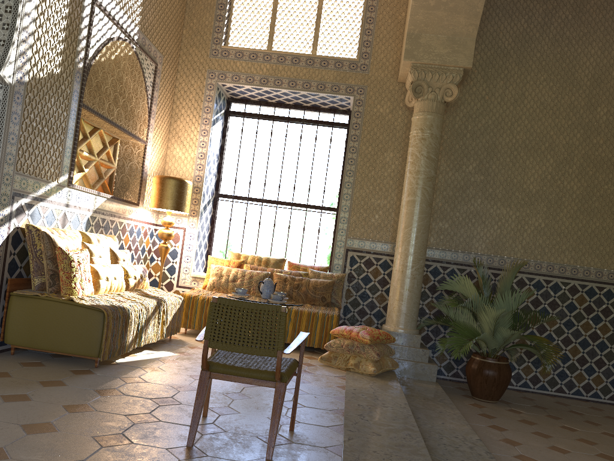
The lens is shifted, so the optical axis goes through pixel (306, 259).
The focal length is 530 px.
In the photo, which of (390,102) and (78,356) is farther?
(390,102)

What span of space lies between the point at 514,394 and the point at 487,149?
470cm

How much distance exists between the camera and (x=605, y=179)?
10202mm

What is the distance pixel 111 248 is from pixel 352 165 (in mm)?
4932

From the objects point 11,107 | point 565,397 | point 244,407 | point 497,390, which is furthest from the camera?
point 565,397

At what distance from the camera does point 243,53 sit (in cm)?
1082

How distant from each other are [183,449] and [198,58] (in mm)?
8877

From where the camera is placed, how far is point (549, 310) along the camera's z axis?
1025 cm

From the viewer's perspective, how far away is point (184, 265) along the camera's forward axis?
10.9m

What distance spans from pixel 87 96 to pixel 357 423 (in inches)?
230

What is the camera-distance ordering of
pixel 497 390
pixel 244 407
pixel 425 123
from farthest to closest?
pixel 425 123
pixel 497 390
pixel 244 407

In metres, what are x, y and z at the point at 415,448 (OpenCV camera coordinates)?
(1.01, 1.74, 4.94)

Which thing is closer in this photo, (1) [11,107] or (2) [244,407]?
(2) [244,407]

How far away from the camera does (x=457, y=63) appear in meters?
9.37

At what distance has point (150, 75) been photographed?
967 cm

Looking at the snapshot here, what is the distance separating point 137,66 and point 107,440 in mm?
6952

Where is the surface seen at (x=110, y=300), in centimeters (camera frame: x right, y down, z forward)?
(-253, 52, 684)

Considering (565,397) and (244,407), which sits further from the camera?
(565,397)

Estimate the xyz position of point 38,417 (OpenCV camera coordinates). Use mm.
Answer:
(-2237, 1307, 4417)

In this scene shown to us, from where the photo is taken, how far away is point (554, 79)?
1030cm

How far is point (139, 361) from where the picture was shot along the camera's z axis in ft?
22.7

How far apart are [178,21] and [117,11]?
2.69 m

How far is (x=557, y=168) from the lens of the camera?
10279mm
